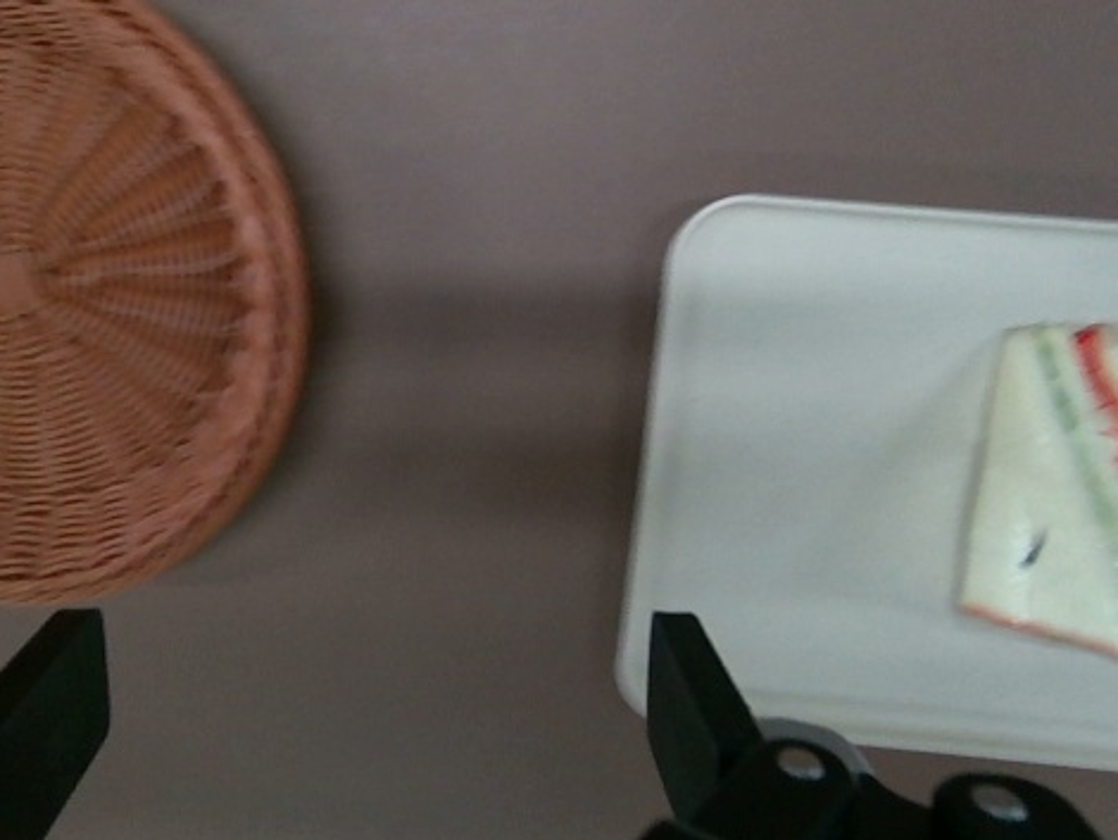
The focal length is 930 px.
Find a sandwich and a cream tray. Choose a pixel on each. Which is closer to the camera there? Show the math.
Sandwich: pixel (1081, 498), depth: about 39.0 cm
Cream tray: pixel (807, 460), depth: about 44.1 cm
Comparison: 39.0 < 44.1
Answer: sandwich
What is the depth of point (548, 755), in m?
0.483
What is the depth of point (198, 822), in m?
0.506
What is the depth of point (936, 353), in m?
0.427
